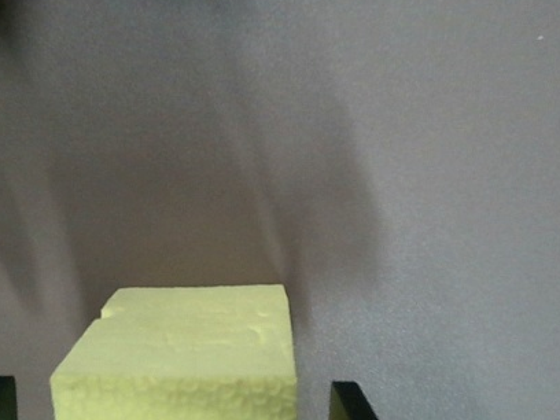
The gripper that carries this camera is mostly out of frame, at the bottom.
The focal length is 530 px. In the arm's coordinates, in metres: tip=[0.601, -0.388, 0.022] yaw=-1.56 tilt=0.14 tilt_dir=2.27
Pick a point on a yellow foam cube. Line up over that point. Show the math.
Yellow foam cube: pixel (173, 390)
Where the gripper would land: (174, 408)
Offset right in the picture ≈ 0.008 m
Offset up in the picture ≈ 0.028 m
Picture right, in the arm's axes = (cos(yaw), sin(yaw)) = (cos(-1.56), sin(-1.56)) = (0.011, -1.000)
Picture up, in the arm's axes = (-sin(yaw), cos(yaw)) = (1.000, 0.011)
Move = offset right × picture right + offset up × picture up = 0.008 × (0.011, -1.000) + 0.028 × (1.000, 0.011) = (0.028, -0.008) m
New position = tip + move = (0.601, -0.388) + (0.028, -0.008) = (0.629, -0.396) m
Length of the move = √(0.028² + (-0.008)²) = 0.029 m
Lined up to begin with (within 0.02 m)? 0.029 ≥ 0.02, so no
